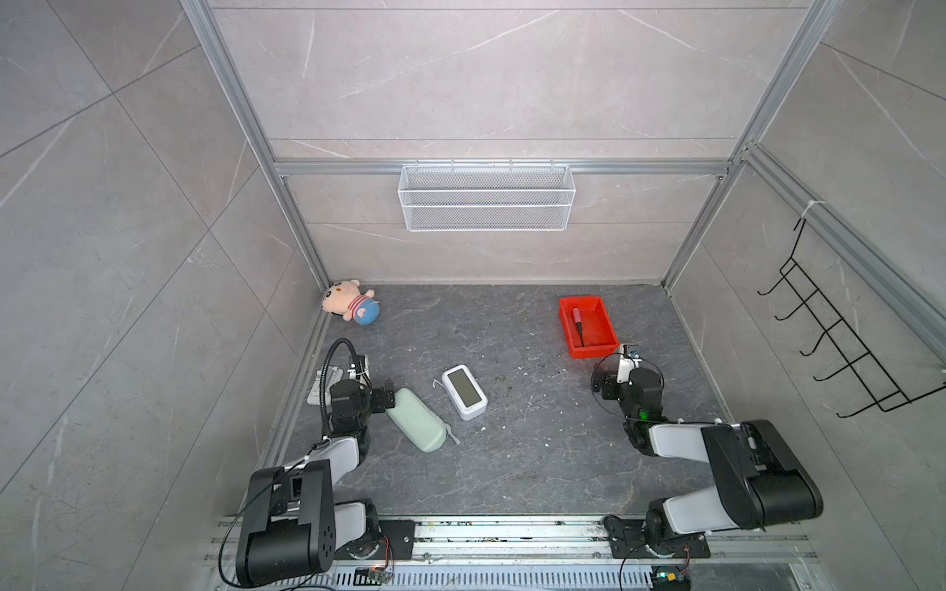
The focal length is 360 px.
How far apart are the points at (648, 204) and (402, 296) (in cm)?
80.8
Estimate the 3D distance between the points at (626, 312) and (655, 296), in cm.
13.4
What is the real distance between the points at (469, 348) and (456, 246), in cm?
34.1
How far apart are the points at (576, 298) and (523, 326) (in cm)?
20.7
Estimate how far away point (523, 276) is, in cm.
126.3
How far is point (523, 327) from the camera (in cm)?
111.8
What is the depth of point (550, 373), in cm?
101.5
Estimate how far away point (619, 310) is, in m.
1.164
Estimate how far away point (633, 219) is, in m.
1.086
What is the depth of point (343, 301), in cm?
108.7
